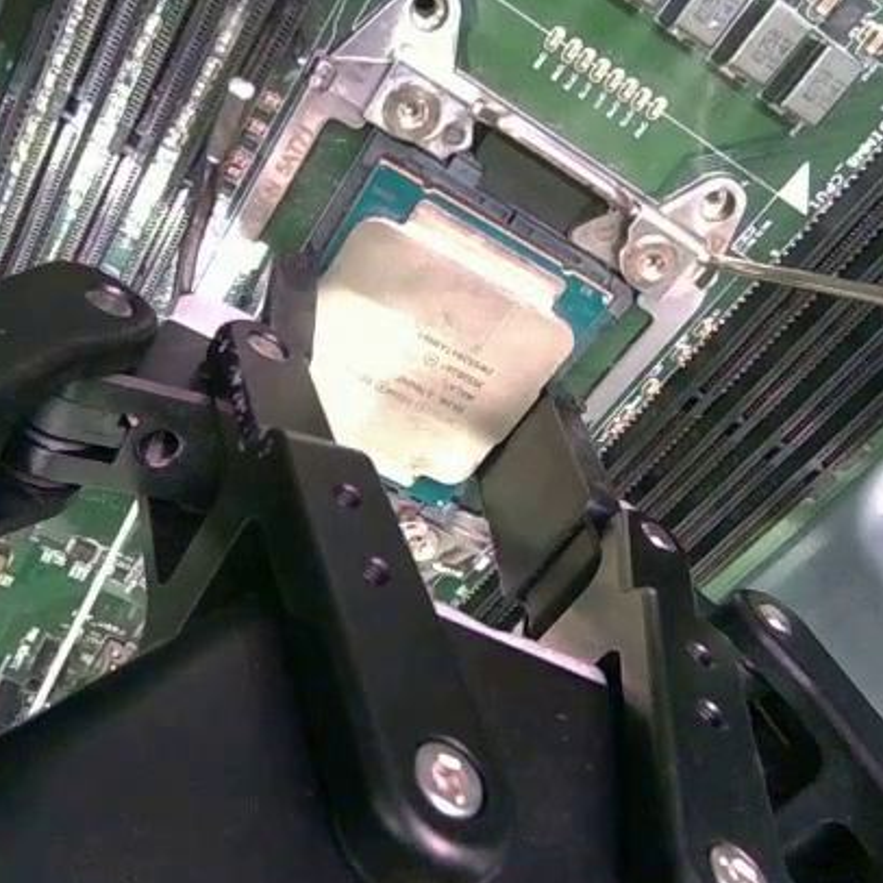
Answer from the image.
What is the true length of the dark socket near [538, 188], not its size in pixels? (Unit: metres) 0.023 m.
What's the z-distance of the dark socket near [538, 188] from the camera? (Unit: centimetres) 13.9 cm.
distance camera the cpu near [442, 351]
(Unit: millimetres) 146 mm.
